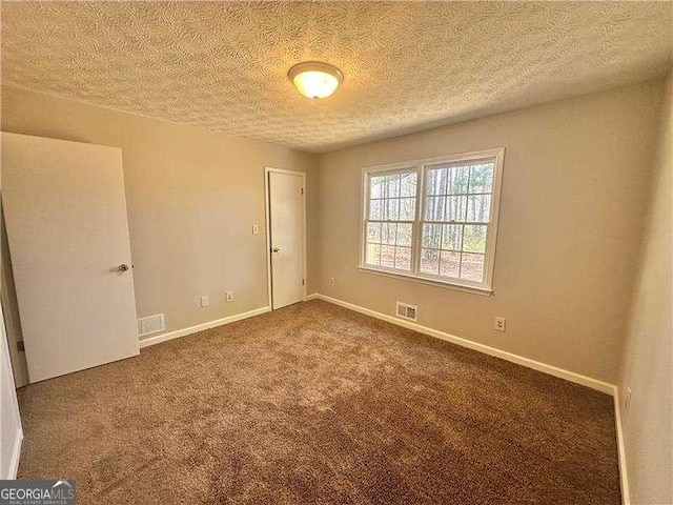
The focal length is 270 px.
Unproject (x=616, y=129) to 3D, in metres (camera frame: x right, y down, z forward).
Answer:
(2.01, -0.88, 1.96)

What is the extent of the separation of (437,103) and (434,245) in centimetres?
143

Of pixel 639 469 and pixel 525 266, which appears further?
pixel 525 266

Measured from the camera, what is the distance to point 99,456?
5.03 feet

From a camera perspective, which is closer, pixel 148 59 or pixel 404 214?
pixel 148 59

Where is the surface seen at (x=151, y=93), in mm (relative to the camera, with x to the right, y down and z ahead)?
(-1439, -1242, 2123)

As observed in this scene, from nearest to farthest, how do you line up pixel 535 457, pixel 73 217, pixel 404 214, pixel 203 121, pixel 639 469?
1. pixel 639 469
2. pixel 535 457
3. pixel 73 217
4. pixel 203 121
5. pixel 404 214

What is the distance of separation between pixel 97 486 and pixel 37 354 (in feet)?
4.94

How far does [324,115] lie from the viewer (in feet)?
8.43

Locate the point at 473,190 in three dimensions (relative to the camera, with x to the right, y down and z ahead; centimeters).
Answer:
(137, -61, 272)

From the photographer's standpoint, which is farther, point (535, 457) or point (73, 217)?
point (73, 217)

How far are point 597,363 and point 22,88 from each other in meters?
4.89

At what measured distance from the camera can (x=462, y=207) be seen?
2809 millimetres

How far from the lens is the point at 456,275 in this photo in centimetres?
291

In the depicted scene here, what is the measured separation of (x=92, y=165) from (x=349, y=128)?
238 centimetres

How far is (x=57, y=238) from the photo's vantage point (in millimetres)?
2191

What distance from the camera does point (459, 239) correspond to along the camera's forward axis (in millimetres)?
2861

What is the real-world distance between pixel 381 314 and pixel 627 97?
2.94m

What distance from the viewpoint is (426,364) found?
251 centimetres

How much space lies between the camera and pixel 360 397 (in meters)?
2.06

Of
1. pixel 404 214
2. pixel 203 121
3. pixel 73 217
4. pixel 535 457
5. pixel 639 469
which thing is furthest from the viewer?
pixel 404 214

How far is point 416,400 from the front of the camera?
2.02 meters

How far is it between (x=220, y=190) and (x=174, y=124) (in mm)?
783
